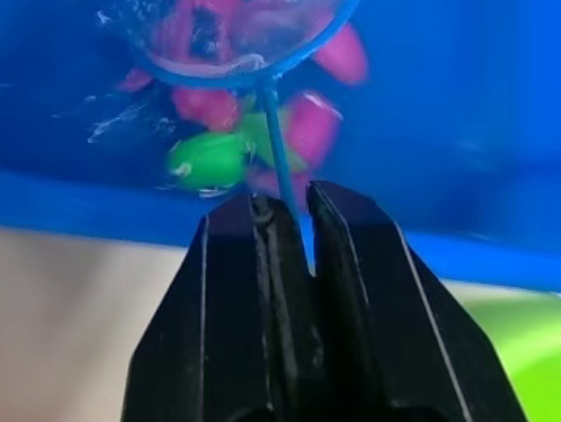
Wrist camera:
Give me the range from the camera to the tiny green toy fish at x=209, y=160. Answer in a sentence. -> The camera sees the tiny green toy fish at x=209, y=160 at a depth of 178 mm.
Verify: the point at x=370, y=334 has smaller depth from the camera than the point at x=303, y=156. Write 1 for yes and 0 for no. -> 1
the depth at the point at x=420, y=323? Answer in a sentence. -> Along the camera's viewing axis, the point at x=420, y=323 is 65 mm out.
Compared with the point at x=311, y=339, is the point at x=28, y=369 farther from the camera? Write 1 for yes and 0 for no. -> 1
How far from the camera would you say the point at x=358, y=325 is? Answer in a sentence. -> The distance between the camera and the point at x=358, y=325 comes out to 64 mm.
